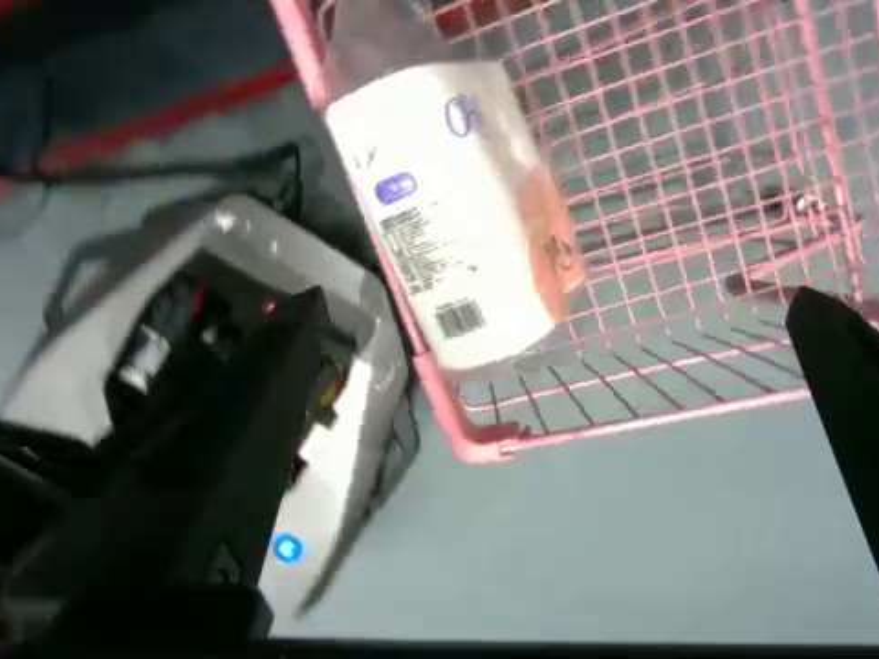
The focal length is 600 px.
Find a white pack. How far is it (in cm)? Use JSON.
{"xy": [447, 218], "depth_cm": 32.2}
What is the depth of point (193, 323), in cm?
89.3
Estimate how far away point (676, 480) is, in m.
1.07
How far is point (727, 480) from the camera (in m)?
1.08
